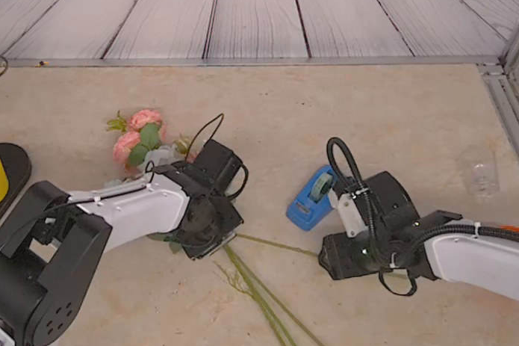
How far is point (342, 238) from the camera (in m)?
0.837
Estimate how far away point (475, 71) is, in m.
1.232
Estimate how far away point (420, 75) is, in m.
1.215
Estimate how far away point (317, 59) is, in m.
1.275
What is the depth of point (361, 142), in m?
1.109
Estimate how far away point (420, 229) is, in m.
0.683
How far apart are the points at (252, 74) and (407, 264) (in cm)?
62.1
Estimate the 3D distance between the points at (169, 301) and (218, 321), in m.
0.084
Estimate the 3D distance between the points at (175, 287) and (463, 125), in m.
0.652
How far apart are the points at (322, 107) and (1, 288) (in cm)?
78.6
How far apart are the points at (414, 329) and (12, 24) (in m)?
0.959
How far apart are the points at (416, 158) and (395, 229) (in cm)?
37.5
